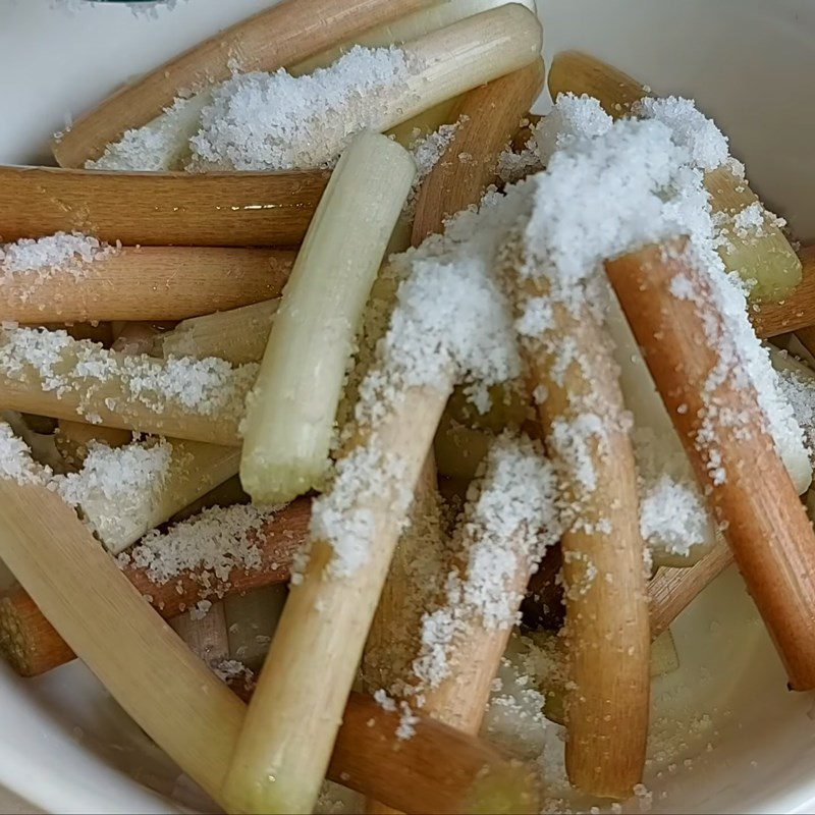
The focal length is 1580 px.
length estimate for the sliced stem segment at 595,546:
5.8 centimeters.
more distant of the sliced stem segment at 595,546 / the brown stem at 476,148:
The brown stem.
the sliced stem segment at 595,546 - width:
0.9 centimeters.
